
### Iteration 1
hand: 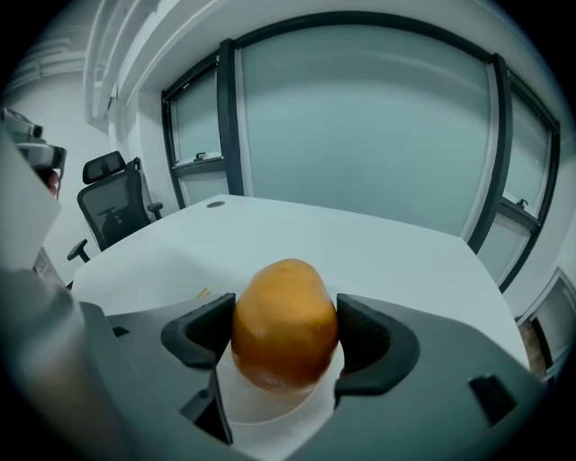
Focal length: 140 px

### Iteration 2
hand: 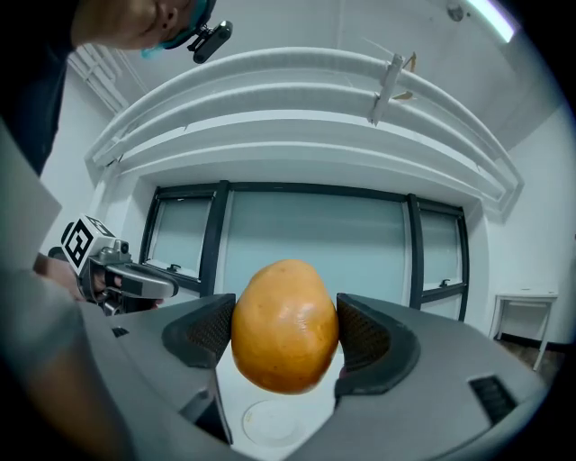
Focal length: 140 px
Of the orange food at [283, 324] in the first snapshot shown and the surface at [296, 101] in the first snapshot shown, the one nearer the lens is the orange food at [283, 324] in the first snapshot shown.
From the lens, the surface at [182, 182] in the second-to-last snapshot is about 1.268 meters away.
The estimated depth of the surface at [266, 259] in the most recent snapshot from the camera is 1.055 meters.
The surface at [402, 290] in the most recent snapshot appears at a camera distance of 0.902 meters.
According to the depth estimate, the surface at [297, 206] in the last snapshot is 1.133 meters from the camera.
